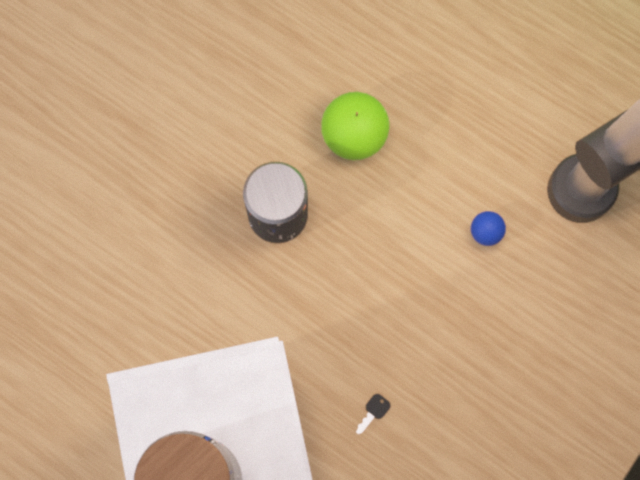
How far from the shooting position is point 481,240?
1.33 m

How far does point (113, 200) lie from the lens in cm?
136.5

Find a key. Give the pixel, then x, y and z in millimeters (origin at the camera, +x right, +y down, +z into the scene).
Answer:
[374,410], at (65, 202, 1309)

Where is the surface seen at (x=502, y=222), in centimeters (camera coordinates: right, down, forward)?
(21.9, -2.1, 132.6)

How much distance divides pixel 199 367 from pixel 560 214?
1.778ft

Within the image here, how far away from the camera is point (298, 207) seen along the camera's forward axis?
1252mm

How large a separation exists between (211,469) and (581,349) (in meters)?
0.60

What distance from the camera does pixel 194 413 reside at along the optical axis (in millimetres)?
1026

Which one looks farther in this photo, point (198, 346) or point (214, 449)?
point (198, 346)

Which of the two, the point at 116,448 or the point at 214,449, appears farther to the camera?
the point at 116,448

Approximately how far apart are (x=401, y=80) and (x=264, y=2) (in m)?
0.20

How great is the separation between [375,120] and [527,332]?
31.4cm

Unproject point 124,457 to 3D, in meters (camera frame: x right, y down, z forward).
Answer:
(-0.180, 0.200, 1.017)

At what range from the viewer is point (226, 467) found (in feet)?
2.91

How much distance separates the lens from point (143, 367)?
3.395 ft

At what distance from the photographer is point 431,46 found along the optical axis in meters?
1.41

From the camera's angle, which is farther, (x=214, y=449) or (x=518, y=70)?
(x=518, y=70)

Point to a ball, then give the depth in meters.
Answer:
(488,228), 1.318 meters

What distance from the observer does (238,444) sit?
40.18 inches
